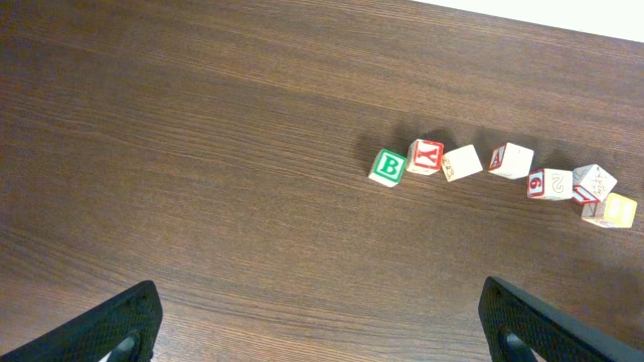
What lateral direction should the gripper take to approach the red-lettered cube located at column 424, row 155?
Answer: Right
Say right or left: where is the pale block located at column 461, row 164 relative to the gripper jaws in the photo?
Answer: Right
